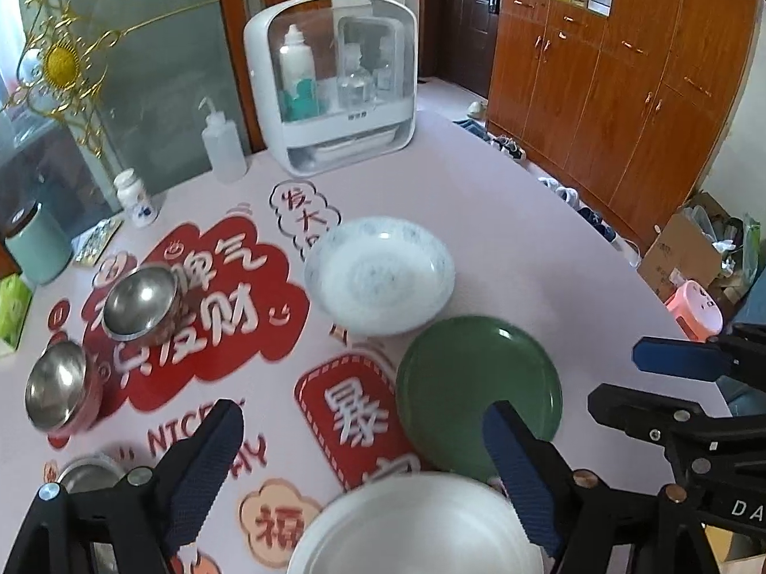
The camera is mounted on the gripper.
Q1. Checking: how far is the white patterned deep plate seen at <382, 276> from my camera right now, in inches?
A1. 16.9 inches

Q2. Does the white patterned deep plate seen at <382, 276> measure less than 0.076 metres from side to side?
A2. Nope

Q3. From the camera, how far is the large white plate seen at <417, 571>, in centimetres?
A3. 25.1 centimetres

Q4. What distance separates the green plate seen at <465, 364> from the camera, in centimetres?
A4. 35.5 centimetres

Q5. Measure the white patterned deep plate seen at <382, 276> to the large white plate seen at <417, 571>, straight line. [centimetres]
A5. 33.0 centimetres

